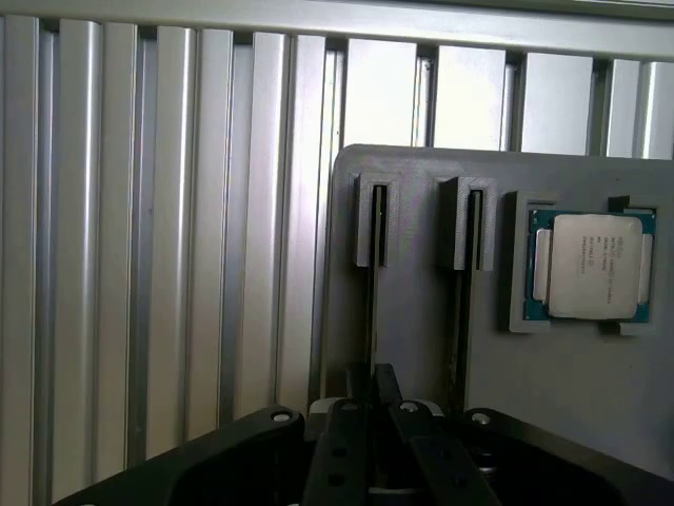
Checking: how far is the matte grey plastic holder @ [590, 401] from the ram @ [371, 306] (m)? No need to be exact.
=> Estimated: 0.11 meters.
Looking at the square chip @ [595, 267], how wide is it (m)? No need to be exact.
=> Looks like 0.05 meters.
Judging from the image, how far is the ribbed aluminium table @ [159, 265] from the square chip @ [595, 267] (m)? No need to be exact.
=> Just about 0.18 meters.
